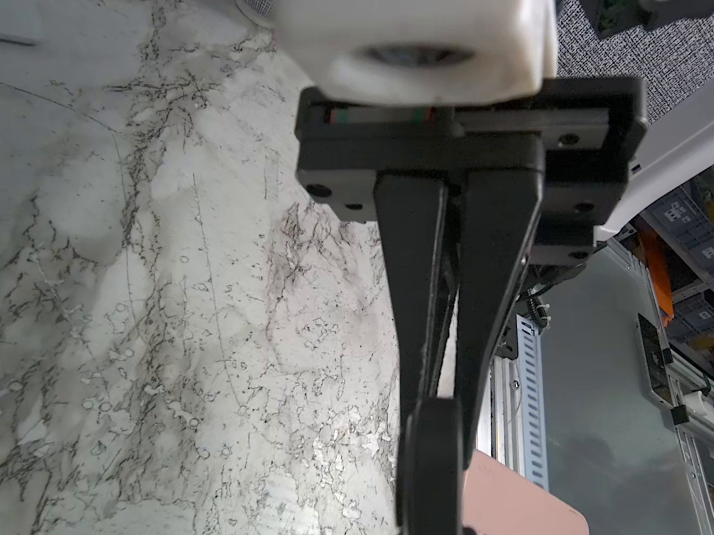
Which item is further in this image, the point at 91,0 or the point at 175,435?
the point at 91,0

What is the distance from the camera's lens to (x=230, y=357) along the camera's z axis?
314 mm

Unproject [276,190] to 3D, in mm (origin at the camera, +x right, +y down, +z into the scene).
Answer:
(-69, -63, 409)

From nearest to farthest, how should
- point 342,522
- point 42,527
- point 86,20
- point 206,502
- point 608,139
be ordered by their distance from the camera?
point 608,139 < point 42,527 < point 206,502 < point 342,522 < point 86,20

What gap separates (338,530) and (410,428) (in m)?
0.273

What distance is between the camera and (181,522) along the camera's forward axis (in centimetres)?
25.2

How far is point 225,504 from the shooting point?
0.266m

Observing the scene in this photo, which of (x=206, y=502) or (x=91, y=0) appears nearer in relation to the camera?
(x=206, y=502)

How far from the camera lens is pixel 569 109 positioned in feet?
0.367

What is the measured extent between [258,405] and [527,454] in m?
0.293

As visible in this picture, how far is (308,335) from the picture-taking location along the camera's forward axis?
1.163 feet

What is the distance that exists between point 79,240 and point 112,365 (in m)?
0.081

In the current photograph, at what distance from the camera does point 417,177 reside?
119 millimetres

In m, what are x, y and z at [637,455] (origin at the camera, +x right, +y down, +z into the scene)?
(0.407, 0.255, 0.529)

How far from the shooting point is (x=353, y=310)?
15.36 inches

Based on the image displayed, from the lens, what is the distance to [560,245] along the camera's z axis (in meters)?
0.143

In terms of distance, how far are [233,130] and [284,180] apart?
5.8 centimetres

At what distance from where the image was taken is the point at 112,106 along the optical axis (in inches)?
14.35

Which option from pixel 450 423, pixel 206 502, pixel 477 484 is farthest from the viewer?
pixel 477 484

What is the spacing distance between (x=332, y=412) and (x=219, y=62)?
327 millimetres

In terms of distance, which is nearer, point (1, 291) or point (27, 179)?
point (1, 291)

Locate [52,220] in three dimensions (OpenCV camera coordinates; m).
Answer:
(-0.185, -0.025, 0.302)

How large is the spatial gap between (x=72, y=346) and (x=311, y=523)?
17.9cm
